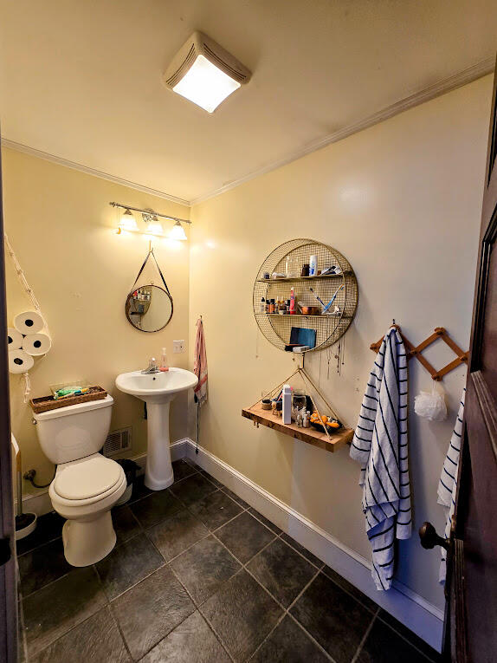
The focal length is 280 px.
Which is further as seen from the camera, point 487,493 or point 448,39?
point 448,39

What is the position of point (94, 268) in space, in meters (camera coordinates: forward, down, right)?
(2.21, -0.50, -1.21)

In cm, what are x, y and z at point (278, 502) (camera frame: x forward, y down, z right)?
(203, 123, 22)

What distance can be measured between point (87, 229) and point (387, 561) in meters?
2.81

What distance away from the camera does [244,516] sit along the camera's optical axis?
6.96ft

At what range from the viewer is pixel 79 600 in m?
1.49

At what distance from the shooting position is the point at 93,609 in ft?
4.74

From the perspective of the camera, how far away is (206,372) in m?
2.62

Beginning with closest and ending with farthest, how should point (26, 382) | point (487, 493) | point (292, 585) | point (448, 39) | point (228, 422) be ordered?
point (487, 493)
point (448, 39)
point (292, 585)
point (26, 382)
point (228, 422)

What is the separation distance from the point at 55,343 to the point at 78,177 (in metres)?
1.24

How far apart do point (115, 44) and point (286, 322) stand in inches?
61.2

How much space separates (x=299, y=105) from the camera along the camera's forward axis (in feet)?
4.63

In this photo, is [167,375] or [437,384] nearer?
[437,384]

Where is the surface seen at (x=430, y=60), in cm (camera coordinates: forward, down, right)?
(113, -109, 73)

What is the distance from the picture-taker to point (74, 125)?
1600 millimetres

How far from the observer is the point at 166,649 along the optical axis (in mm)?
1286

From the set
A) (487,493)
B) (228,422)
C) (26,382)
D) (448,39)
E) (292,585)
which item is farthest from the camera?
(228,422)

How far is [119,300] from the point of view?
237cm

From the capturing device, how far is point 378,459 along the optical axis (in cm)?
136

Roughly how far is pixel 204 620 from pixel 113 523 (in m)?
0.96

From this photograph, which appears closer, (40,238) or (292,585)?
(292,585)

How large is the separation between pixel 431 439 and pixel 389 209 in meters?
1.15

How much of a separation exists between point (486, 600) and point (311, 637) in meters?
1.45
